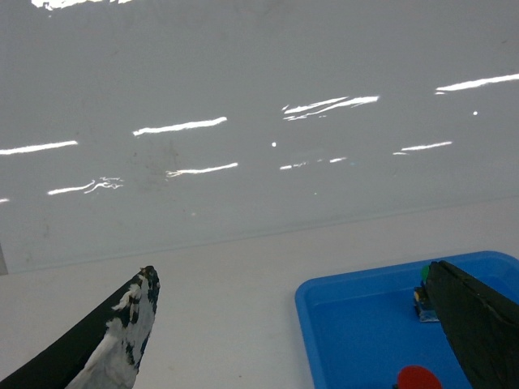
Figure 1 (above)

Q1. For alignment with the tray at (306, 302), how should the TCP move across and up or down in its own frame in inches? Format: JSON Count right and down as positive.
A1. {"right_in": 1.9, "down_in": 11.0}

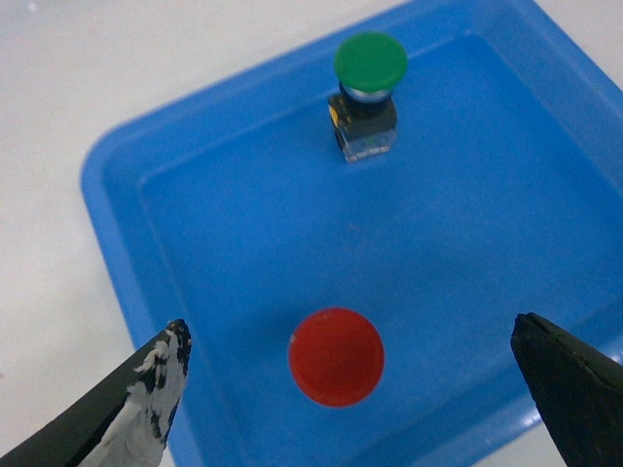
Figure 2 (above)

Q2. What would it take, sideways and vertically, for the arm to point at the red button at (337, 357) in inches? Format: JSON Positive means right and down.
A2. {"right_in": -0.1, "down_in": 2.0}

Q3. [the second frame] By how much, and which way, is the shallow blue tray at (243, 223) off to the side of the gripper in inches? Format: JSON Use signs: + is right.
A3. {"right_in": -2.3}

